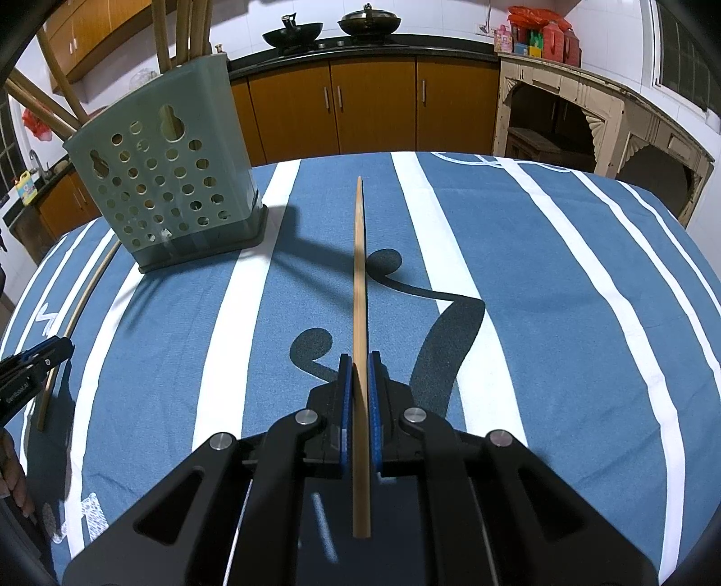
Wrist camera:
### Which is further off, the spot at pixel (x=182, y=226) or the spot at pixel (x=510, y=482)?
the spot at pixel (x=182, y=226)

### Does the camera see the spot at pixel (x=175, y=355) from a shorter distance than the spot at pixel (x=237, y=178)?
yes

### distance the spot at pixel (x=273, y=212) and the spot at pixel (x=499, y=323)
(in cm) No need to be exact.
20 cm

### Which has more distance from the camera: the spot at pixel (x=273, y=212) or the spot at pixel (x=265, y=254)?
the spot at pixel (x=273, y=212)

